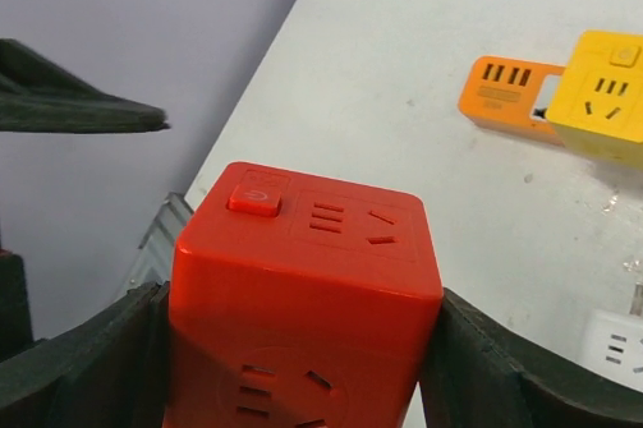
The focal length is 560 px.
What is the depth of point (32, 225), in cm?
64.3
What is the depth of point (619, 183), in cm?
37.9
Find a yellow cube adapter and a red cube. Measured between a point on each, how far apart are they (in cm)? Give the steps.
Yellow cube adapter: at (627, 110), depth ≈ 30.0 cm
Red cube: at (307, 280), depth ≈ 11.5 cm
Difference across the image ≈ 19.0 cm
Depth difference = 30.0 - 11.5 = 18.5 cm
Total distance = √(difference across the image² + depth difference²) = √(19.0² + 18.5²) = 26.5 cm
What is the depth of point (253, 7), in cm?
65.5
